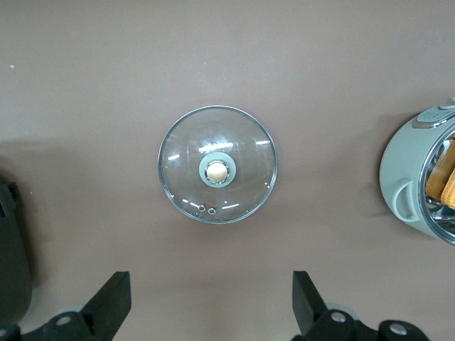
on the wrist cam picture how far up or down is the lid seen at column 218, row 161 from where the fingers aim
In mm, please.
53 millimetres up

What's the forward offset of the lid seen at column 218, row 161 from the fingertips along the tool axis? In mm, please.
~369 millimetres

